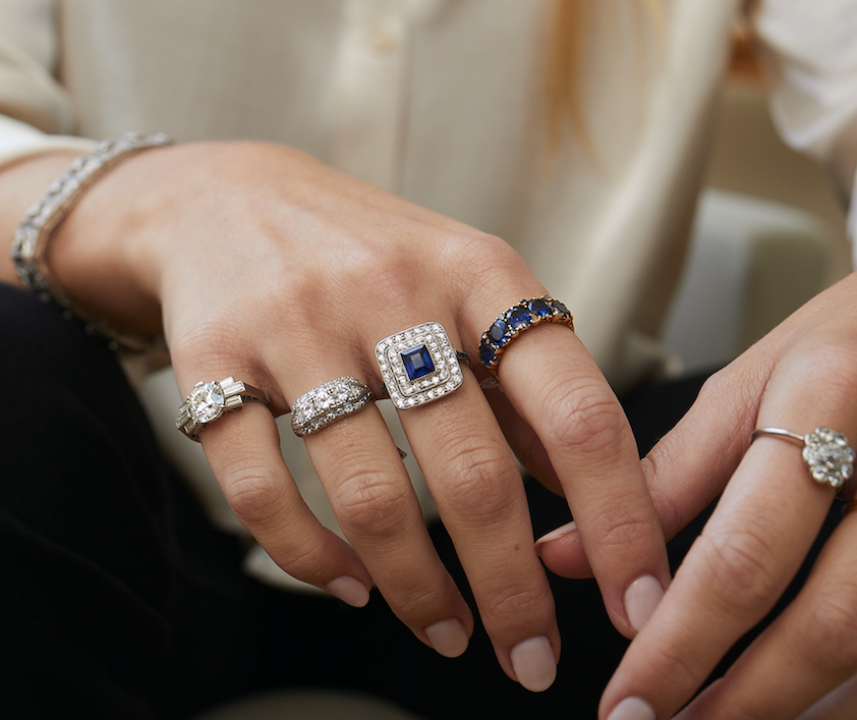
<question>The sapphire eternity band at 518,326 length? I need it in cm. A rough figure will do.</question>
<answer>Approx. 2 centimeters</answer>
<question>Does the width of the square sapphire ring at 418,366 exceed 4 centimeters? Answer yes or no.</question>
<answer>No</answer>
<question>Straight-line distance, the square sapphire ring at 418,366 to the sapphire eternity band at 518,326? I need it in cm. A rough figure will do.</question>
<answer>Approx. 2 centimeters</answer>
